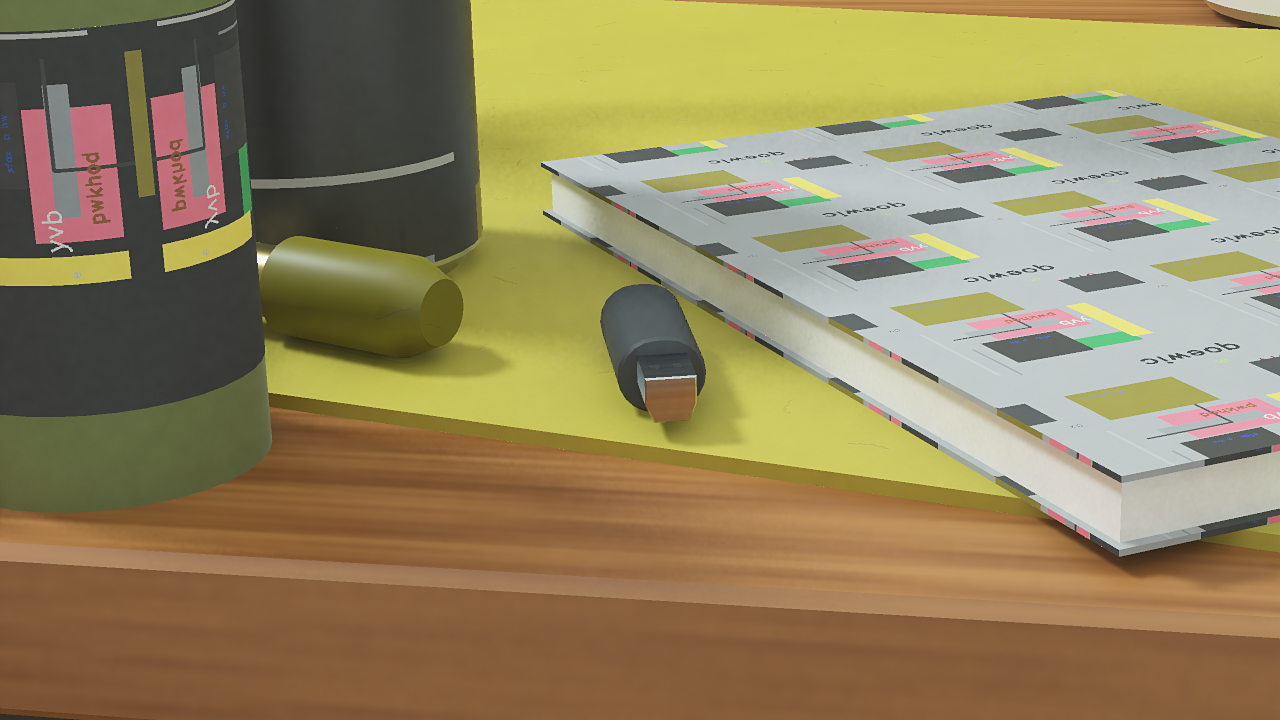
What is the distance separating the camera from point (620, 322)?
0.377 m

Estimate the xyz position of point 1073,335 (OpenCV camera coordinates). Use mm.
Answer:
(68, -4, 361)

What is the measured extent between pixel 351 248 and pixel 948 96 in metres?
0.239

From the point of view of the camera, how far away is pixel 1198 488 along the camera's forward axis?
1.021 feet

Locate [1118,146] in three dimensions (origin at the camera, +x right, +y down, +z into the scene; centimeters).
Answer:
(10.0, -4.5, 48.4)

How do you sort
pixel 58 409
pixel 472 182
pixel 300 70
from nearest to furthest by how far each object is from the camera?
pixel 58 409 → pixel 300 70 → pixel 472 182

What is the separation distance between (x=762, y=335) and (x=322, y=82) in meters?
0.092

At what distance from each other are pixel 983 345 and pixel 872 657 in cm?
7.1

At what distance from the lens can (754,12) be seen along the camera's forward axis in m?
0.727

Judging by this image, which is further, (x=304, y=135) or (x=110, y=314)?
(x=304, y=135)

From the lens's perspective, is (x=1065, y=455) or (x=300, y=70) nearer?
(x=1065, y=455)

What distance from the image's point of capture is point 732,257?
0.411 metres

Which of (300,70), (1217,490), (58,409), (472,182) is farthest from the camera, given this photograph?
(472,182)

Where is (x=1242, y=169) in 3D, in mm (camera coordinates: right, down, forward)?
(120, -38, 461)

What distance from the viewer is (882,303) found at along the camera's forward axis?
1.250ft

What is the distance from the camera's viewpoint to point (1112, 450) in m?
0.312

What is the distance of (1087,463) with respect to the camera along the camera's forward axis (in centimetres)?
31.0

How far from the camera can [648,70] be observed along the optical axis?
64.1cm

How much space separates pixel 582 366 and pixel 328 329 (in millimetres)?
45

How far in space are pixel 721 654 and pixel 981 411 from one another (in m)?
0.057

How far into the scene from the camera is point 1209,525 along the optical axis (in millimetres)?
313

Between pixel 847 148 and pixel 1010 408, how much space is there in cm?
16.9
